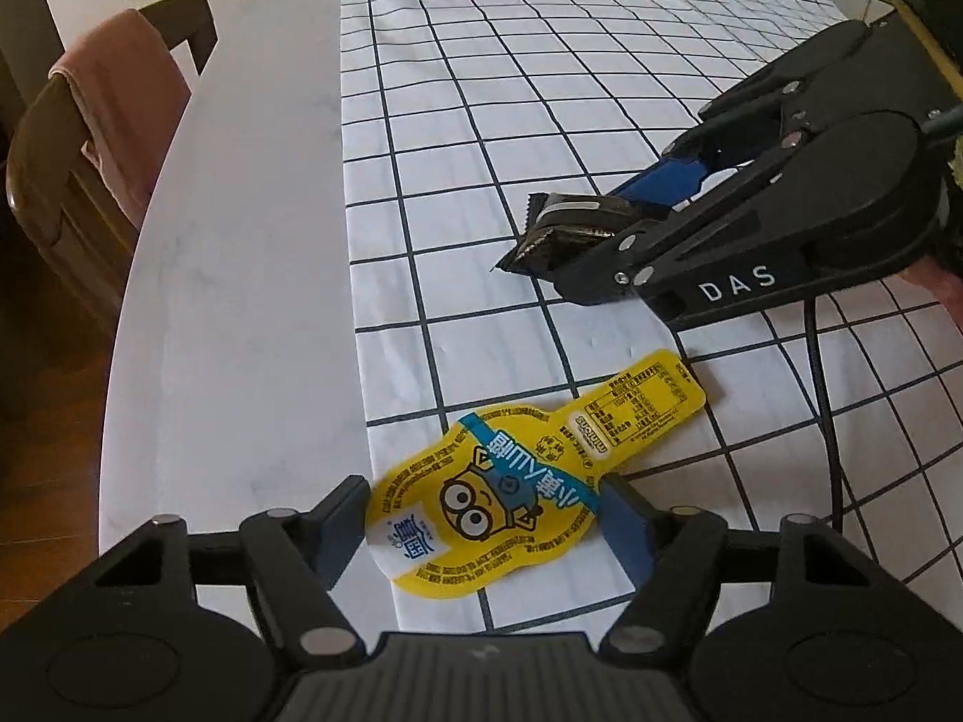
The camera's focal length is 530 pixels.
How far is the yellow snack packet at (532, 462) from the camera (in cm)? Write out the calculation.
Physical size ≈ 4.8 cm
Endpoints: (509, 404), (568, 548)
Size in pixels = √((568 - 509)² + (548 - 404)²) = 156 px
Depth = focal length × physical size / size in pixels = 530 × 4.8 / 156 = 16.3 cm
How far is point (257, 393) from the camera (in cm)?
19.3
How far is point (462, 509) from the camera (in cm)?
14.6
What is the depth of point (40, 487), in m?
0.944
